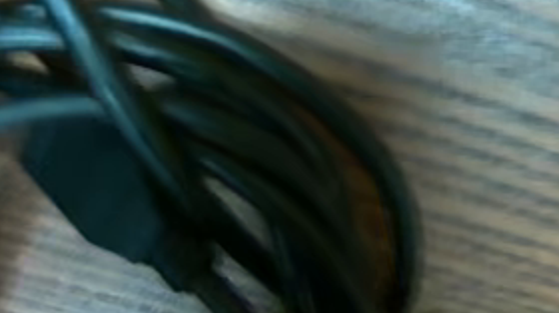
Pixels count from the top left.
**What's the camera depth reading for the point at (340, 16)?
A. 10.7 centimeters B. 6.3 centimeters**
A

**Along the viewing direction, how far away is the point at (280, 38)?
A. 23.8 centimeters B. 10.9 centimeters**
B

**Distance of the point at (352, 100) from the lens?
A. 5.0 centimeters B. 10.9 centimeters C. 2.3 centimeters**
B

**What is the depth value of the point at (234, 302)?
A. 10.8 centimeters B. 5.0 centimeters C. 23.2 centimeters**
A

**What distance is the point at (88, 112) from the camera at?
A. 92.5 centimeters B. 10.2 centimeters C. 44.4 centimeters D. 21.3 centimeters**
B

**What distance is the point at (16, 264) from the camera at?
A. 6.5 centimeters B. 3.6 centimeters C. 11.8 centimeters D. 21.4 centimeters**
C

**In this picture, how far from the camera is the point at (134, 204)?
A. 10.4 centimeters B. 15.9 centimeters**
A

